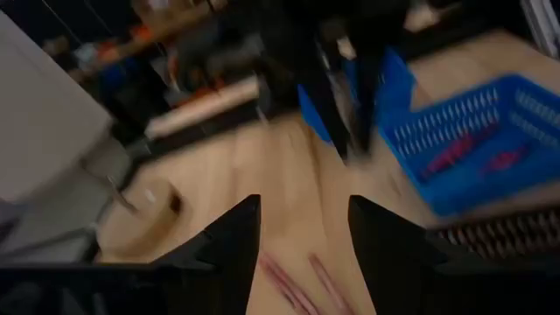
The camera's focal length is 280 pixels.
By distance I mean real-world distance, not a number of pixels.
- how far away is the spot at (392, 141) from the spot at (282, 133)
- 21.4 centimeters
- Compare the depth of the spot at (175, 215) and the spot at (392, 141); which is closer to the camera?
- the spot at (392, 141)
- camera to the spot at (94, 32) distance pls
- 291.8 centimeters
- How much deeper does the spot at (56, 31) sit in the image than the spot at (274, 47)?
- 283.0 centimeters
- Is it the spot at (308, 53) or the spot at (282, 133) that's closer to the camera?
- the spot at (308, 53)
